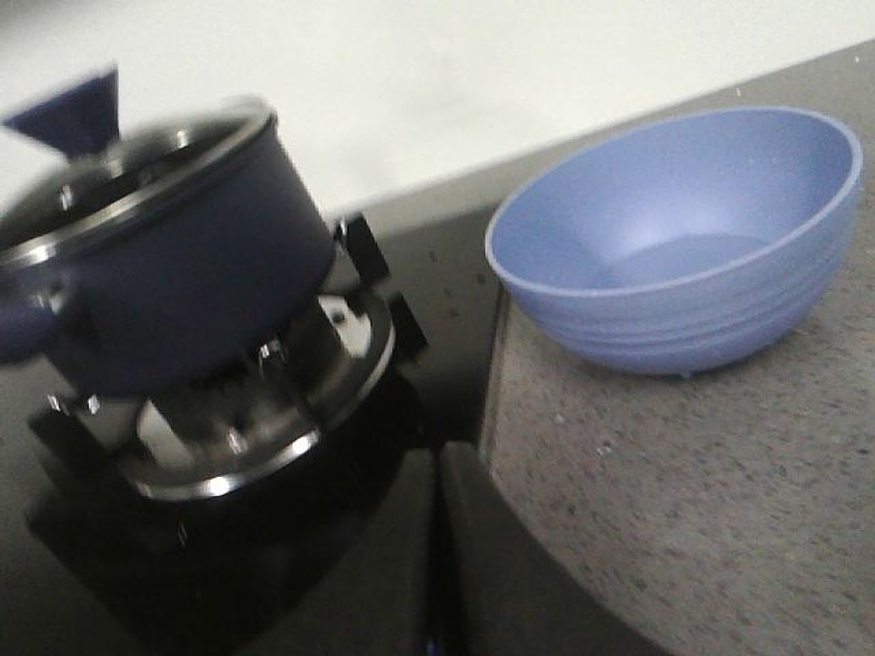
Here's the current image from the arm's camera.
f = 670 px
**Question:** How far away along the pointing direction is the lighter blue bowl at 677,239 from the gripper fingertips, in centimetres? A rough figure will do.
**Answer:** 24 centimetres

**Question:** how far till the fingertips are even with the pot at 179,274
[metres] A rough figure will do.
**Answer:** 0.18 metres

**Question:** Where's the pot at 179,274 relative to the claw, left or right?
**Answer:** left

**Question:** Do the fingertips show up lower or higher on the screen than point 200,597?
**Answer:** higher

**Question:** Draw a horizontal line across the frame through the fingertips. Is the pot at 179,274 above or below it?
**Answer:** above

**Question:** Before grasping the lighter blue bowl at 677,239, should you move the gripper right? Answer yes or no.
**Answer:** yes

